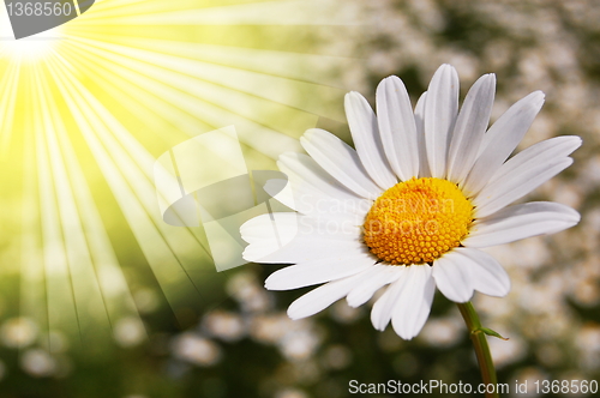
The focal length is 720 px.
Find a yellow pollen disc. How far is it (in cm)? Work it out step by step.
Position in the image: (418, 221)
Edges: (365, 240), (471, 203)
Size in the image = sqrt((471 - 365)**2 + (240 - 203)**2) = 112 px
Actual size ~ 1.5 cm
Distance = focal length * actual size / size in the image = 720 * 1.5 / 112 = 9.6 cm
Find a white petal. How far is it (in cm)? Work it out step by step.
Position in the image: (298, 237)
Edges: (243, 237), (360, 237)
Size in the image = 360 - 243 = 117 px
Actual size ~ 1.7 cm
Distance = focal length * actual size / size in the image = 720 * 1.7 / 117 = 10.5 cm
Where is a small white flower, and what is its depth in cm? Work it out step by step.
Position in the image: (409, 201)
Edges: (246, 259), (577, 137)
Size in the image = sqrt((577 - 246)**2 + (259 - 137)**2) = 353 px
Actual size ~ 4.9 cm
Distance = focal length * actual size / size in the image = 720 * 4.9 / 353 = 10.0 cm
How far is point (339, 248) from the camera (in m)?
0.105
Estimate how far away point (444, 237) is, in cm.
9.6
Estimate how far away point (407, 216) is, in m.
0.099
